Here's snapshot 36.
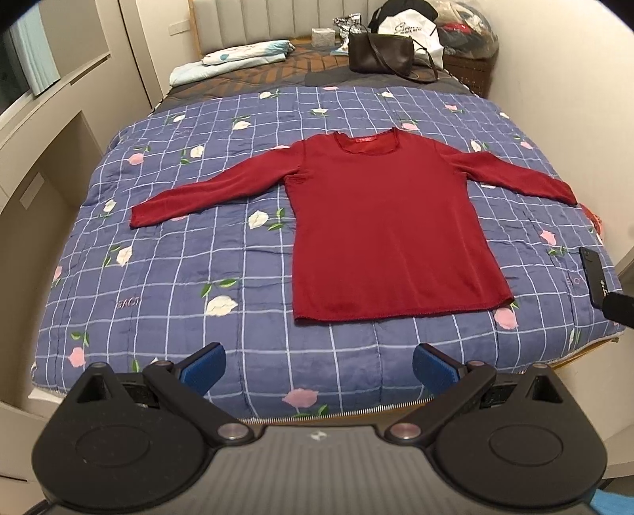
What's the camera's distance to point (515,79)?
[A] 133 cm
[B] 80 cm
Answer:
A
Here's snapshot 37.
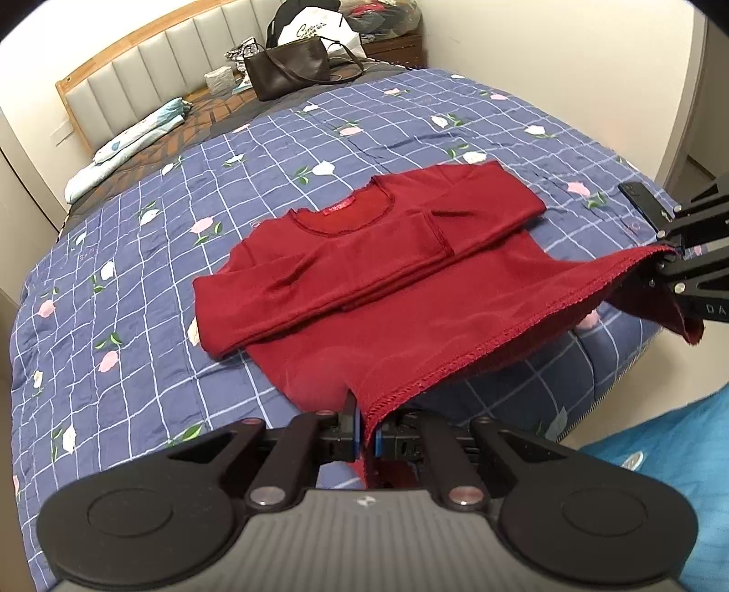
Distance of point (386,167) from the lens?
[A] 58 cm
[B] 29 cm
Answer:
A
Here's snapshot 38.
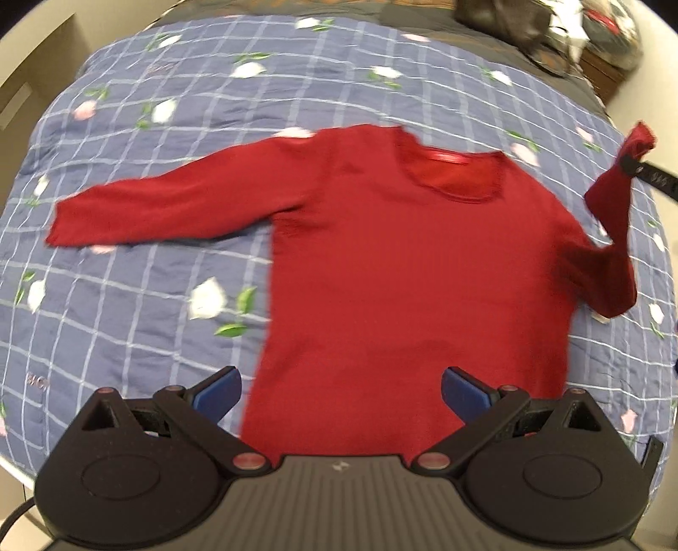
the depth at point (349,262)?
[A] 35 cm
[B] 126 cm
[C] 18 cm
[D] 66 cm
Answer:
A
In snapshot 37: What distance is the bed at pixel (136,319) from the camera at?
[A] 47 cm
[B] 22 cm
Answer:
A
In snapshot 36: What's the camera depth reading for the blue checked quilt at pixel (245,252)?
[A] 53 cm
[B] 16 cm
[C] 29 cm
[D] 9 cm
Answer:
A
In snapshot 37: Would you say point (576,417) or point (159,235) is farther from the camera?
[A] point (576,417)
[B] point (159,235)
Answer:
B
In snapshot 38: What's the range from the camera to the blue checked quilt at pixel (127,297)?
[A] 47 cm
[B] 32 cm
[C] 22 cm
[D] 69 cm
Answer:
B
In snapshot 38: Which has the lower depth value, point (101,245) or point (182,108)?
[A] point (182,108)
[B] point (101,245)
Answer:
B
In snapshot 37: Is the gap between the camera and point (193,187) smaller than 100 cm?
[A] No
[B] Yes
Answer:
B
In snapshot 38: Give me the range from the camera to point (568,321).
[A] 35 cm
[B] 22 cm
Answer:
A
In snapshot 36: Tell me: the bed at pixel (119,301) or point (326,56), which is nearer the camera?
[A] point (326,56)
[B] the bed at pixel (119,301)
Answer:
B
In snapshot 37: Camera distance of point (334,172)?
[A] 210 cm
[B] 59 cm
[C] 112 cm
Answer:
B
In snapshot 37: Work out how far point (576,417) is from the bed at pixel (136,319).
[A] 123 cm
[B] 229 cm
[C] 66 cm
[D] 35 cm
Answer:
C
